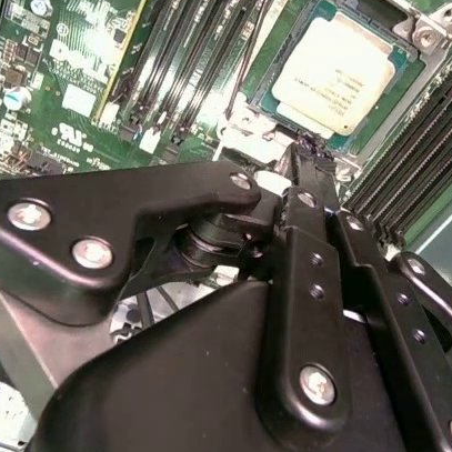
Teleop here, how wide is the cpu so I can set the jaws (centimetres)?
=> 4.3
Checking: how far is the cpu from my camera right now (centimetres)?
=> 18.7
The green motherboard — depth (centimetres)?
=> 18.4
